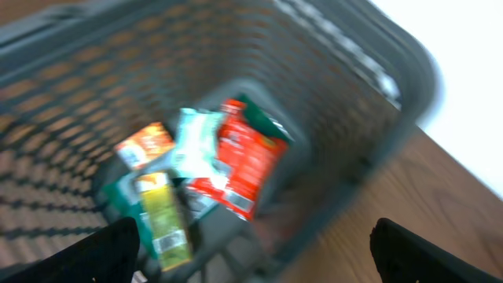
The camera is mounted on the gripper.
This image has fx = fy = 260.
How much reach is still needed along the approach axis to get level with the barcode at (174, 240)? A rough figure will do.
18 centimetres
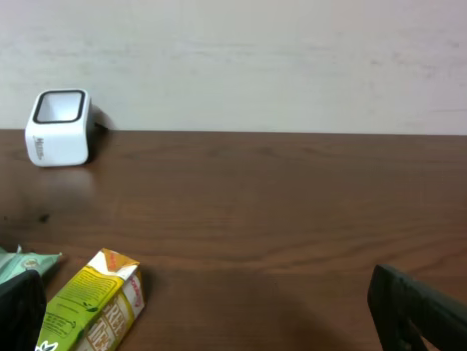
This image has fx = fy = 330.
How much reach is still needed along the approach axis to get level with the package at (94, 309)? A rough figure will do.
8 centimetres
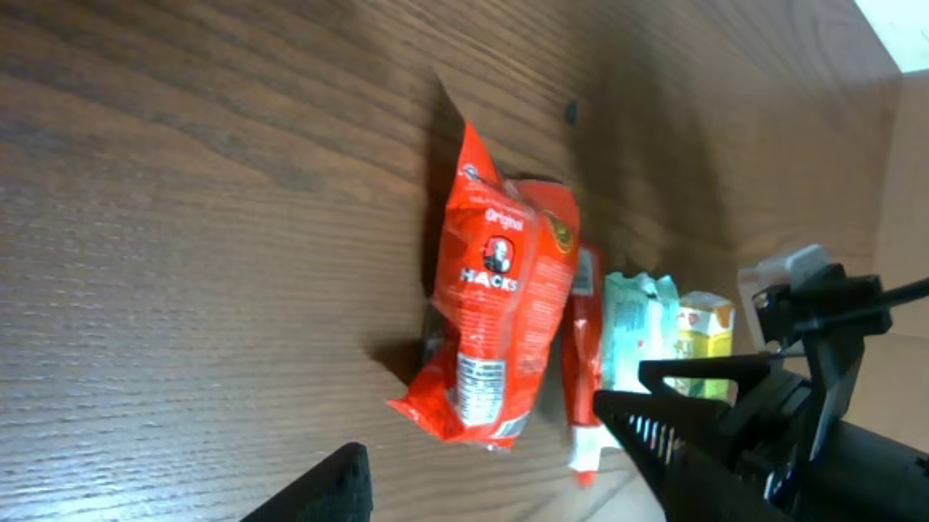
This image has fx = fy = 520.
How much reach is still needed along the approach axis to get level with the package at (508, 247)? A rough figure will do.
15 centimetres
